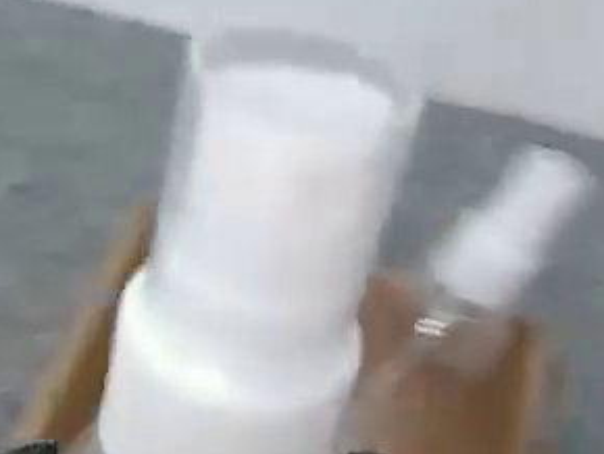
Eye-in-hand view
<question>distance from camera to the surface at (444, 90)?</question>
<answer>Roughly 634mm.</answer>
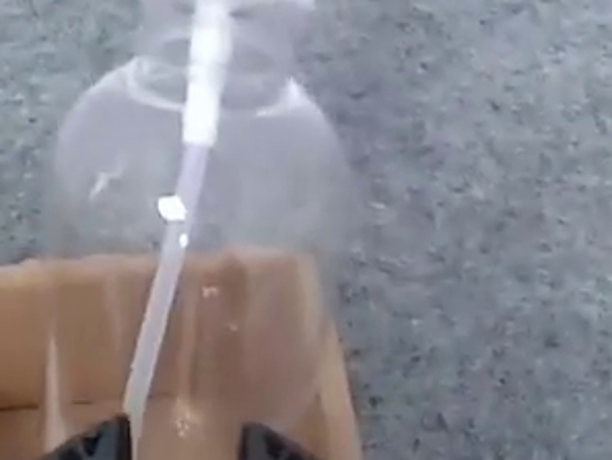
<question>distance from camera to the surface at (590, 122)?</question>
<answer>Roughly 279mm.</answer>
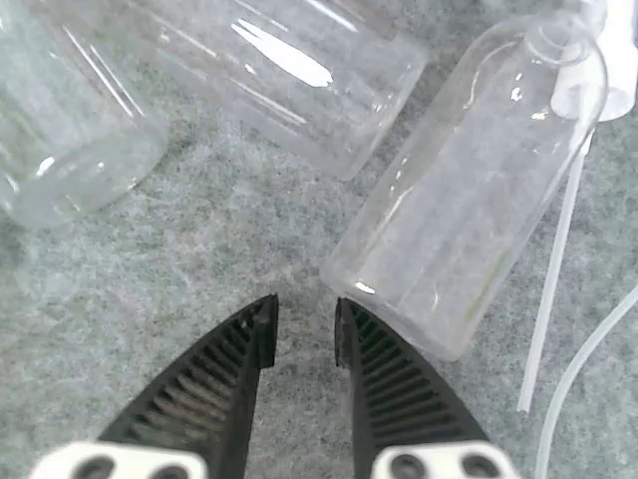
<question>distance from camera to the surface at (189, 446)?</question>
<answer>Roughly 80mm.</answer>
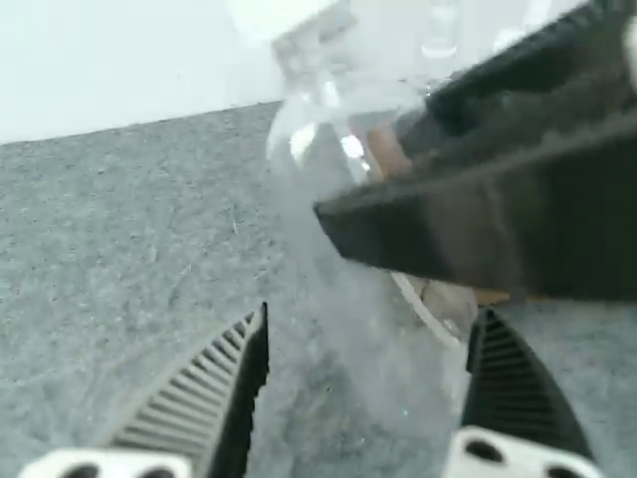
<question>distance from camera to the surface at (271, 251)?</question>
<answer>Roughly 283mm.</answer>
